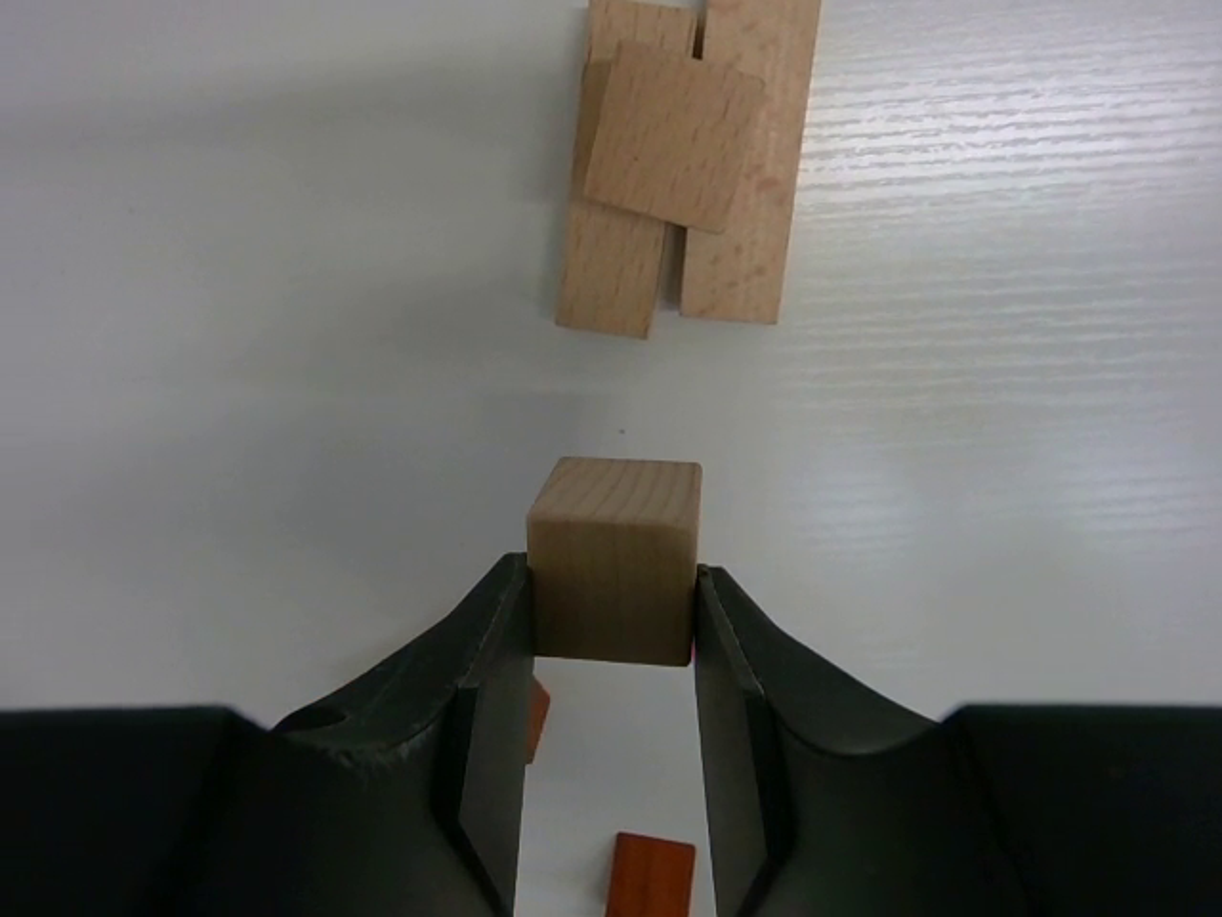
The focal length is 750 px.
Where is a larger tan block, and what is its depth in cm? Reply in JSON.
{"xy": [613, 524], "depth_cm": 12.8}
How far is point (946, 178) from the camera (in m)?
0.183
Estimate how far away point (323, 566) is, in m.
0.244
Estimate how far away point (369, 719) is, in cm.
7.0
